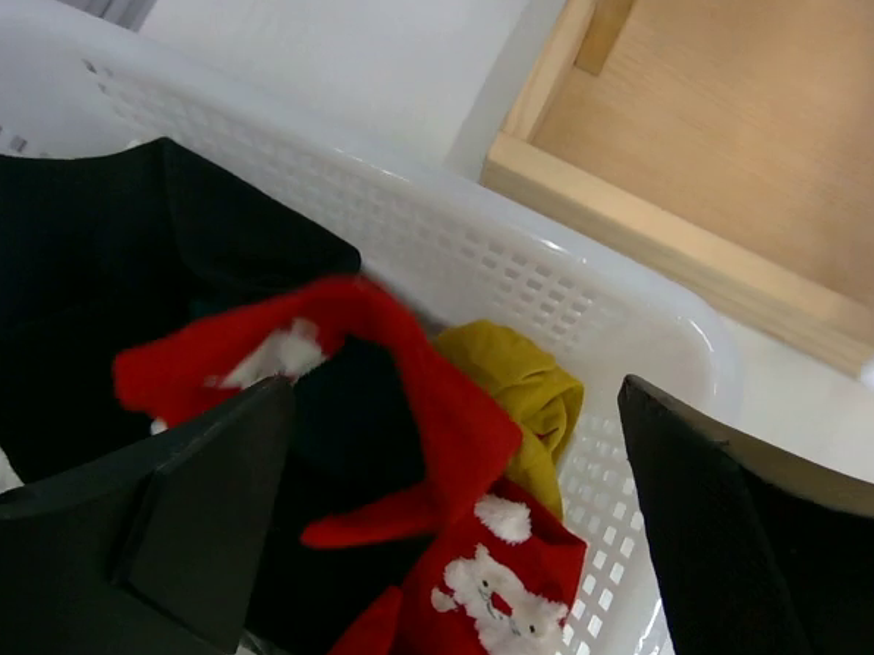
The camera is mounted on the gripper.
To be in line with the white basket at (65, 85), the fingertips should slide 16.8 centimeters to the left.
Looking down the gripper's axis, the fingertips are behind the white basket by 15.3 centimeters.
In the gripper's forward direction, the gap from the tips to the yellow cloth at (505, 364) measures 6.7 centimeters.
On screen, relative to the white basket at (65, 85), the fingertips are lower.
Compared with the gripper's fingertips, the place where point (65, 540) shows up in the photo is lower.
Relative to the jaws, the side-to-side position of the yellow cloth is 2.5 centimeters to the right.
